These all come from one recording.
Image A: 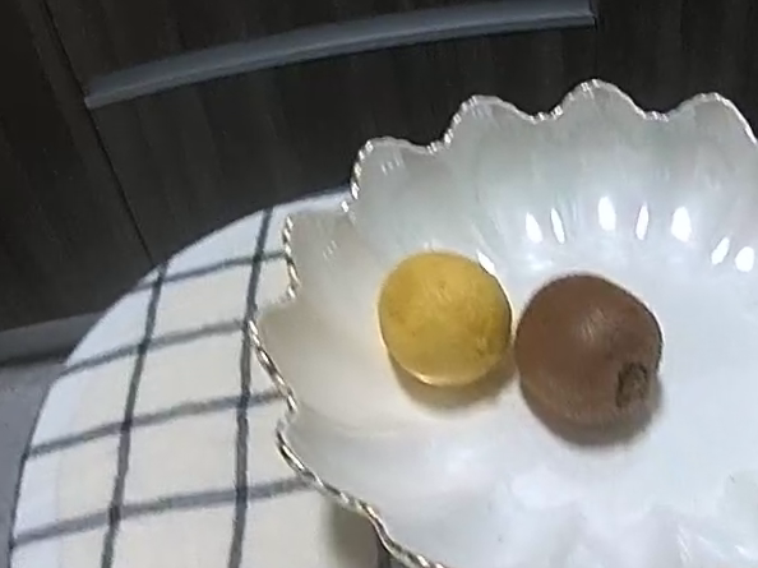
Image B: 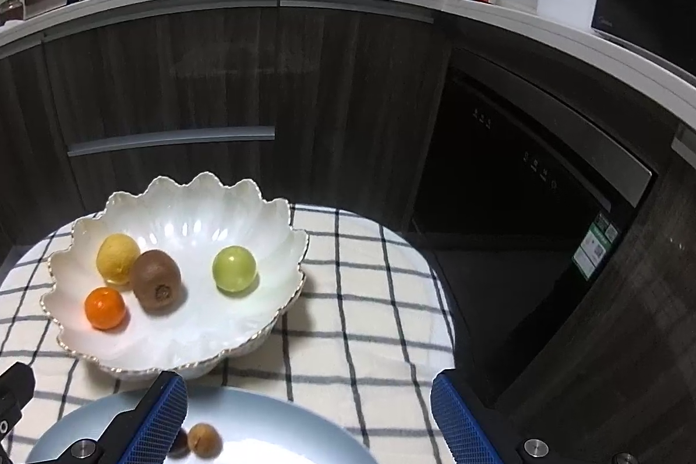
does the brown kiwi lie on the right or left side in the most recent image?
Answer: left
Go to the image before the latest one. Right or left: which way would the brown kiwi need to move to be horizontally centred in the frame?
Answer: left
